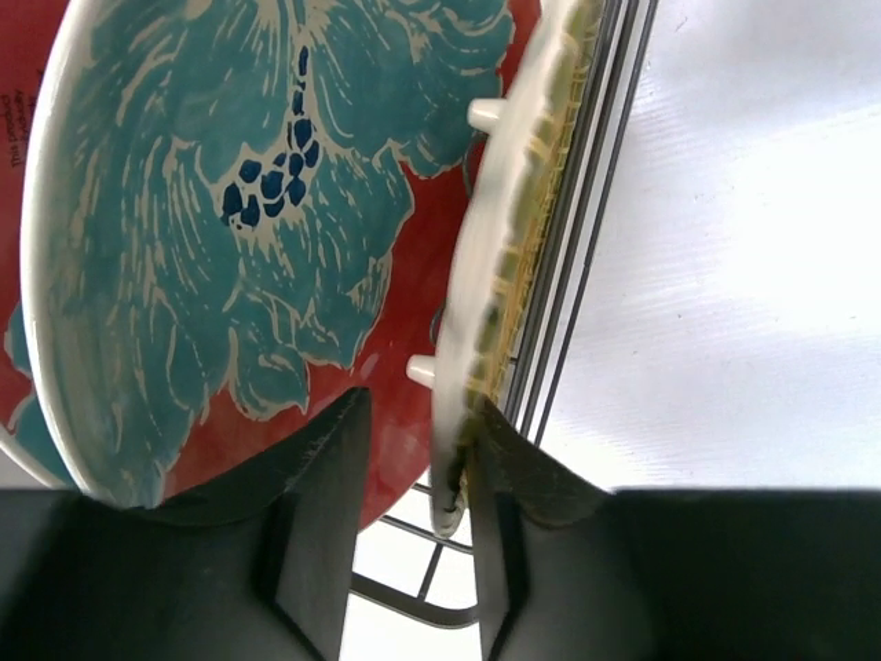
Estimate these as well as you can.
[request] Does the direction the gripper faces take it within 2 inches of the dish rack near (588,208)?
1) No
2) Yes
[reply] 1
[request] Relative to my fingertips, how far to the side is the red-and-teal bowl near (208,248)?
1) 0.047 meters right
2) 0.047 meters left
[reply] 2
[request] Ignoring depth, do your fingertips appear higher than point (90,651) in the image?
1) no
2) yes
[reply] 2
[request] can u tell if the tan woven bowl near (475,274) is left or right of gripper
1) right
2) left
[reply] 1
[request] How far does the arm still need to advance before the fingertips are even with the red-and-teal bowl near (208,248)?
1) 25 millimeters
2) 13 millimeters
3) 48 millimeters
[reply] 2
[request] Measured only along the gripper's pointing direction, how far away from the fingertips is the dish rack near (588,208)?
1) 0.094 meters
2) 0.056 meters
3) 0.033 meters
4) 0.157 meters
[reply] 4
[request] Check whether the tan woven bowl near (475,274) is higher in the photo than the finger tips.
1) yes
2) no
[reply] 1
